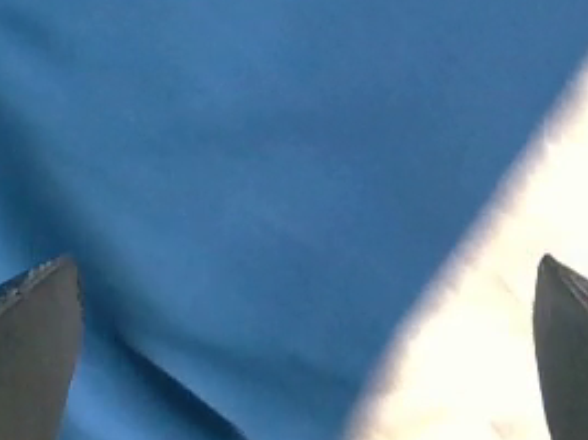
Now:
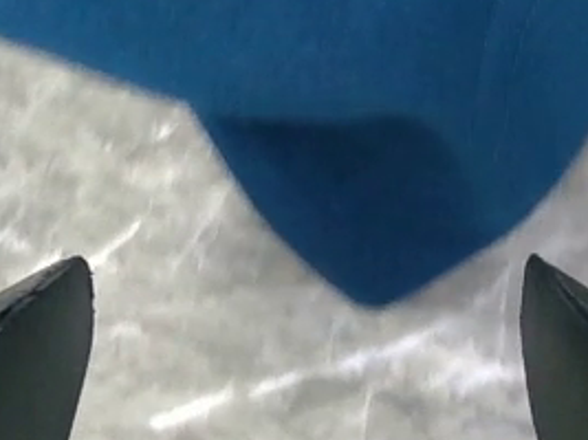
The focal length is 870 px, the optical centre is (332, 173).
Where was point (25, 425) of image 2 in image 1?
on the gripper
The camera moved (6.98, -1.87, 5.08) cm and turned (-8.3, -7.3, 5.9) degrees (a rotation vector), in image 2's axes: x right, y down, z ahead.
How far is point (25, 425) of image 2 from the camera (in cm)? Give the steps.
Match in image 1: it moves with the camera, so can't triangulate
Depth ≈ 11.6 cm
